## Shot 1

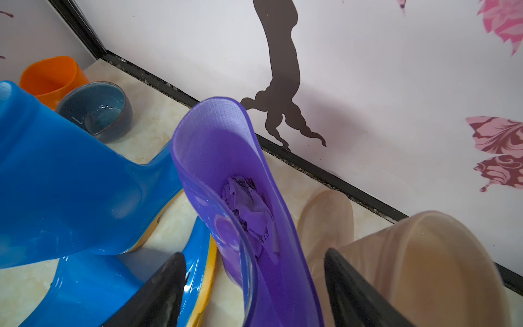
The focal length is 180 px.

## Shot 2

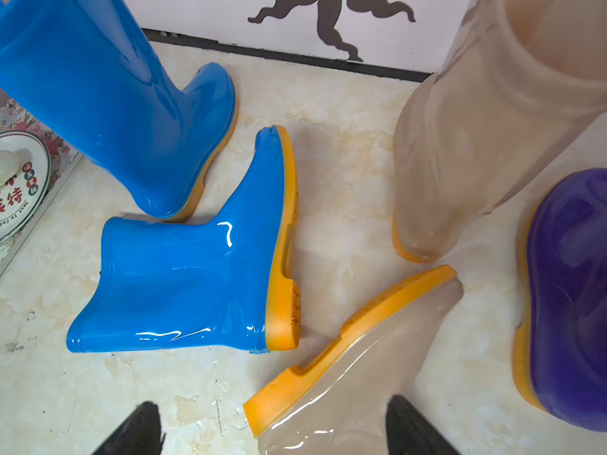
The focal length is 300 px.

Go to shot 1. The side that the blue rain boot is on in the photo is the left.
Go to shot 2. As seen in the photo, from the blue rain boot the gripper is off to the right.
